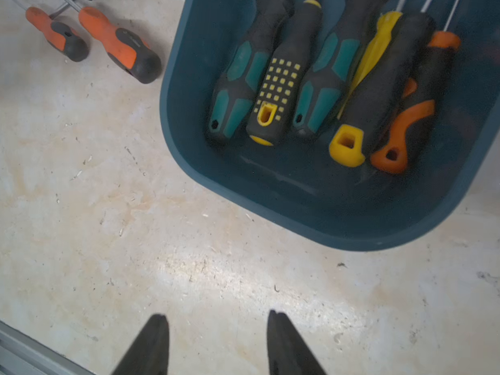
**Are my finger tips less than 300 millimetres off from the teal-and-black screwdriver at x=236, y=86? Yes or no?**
Yes.

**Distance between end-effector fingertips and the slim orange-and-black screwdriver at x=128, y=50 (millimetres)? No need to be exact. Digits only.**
203

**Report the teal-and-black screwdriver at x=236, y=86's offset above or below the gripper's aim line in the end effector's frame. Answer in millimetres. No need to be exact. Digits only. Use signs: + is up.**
+48

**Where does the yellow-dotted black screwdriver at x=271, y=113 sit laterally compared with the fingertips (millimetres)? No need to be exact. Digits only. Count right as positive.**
+34

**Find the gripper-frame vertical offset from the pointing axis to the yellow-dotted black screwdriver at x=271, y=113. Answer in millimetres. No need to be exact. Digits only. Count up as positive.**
+33

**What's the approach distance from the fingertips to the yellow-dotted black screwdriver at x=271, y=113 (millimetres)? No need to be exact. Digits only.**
114

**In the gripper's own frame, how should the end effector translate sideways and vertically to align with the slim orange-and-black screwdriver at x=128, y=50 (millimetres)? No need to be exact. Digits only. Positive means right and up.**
(-77, +64)

